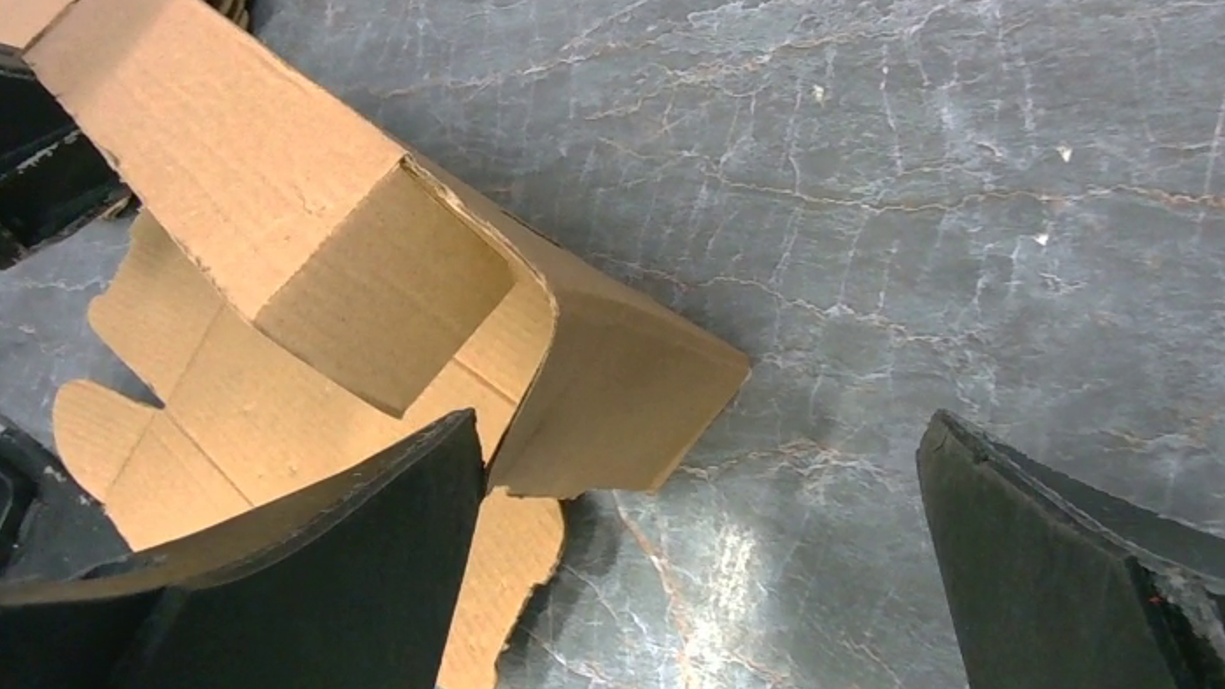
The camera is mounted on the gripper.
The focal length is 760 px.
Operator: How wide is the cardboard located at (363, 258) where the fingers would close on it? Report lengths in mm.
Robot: 49
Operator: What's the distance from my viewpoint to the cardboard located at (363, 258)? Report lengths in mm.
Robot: 158
